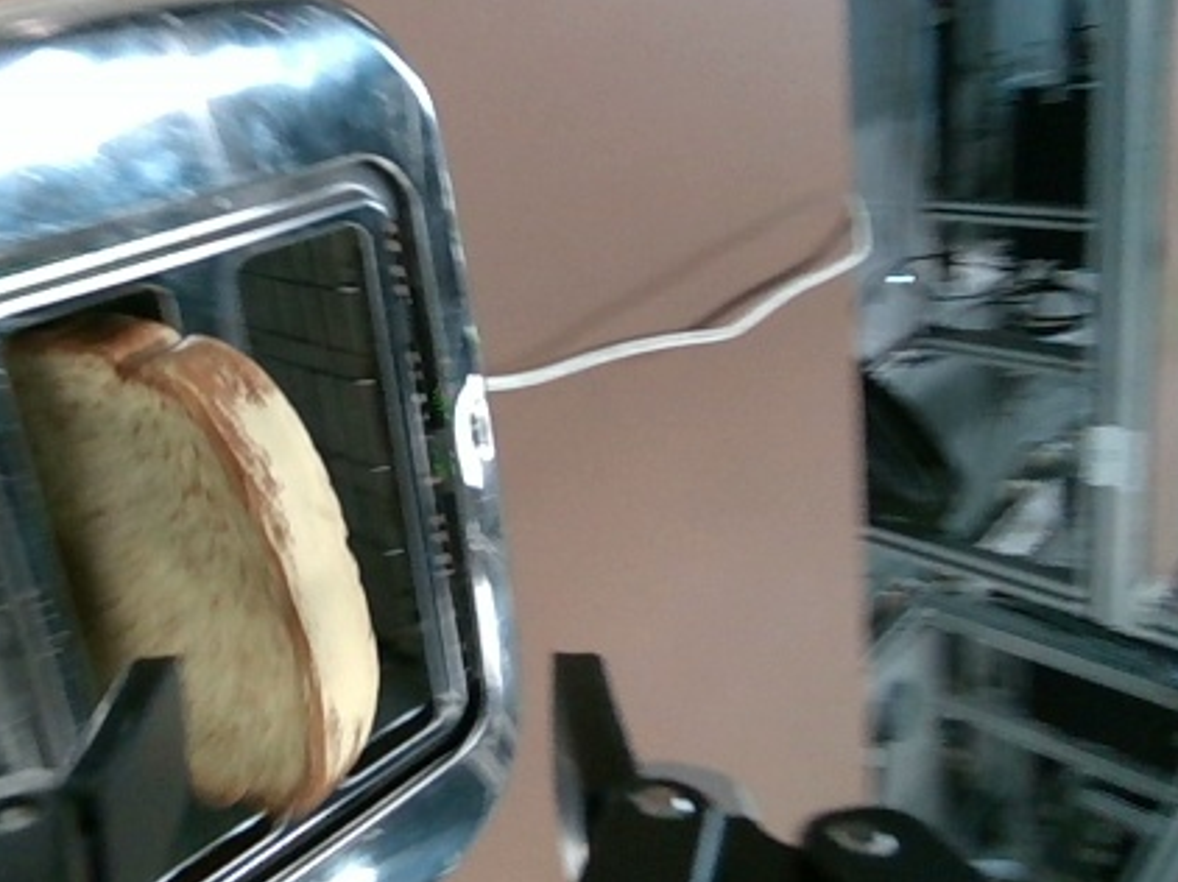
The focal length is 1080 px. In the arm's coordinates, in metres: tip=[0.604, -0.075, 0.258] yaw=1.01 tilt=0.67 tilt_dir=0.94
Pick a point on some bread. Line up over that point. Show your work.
Bread: pixel (196, 587)
Where the gripper would land: (226, 607)
Offset right in the image ≈ -0.001 m
Offset up in the image ≈ 0.001 m
Image right, in the arm's axes = (cos(yaw), sin(yaw)) = (cos(1.01), sin(1.01)) = (0.532, 0.847)
Image up, in the arm's axes = (-sin(yaw), cos(yaw)) = (-0.847, 0.532)
Move = offset right · image right + offset up · image up = -0.001 · (0.532, 0.847) + 0.001 · (-0.847, 0.532) = (-0.001, 0.000) m
Target = tip + move = (0.604, -0.075) + (-0.001, 0.000) = (0.603, -0.075) m
Length of the move = √((-0.001)² + 0.000²) = 0.001 m
Already lined up (within 0.02 m)? 0.001 < 0.02, so yes
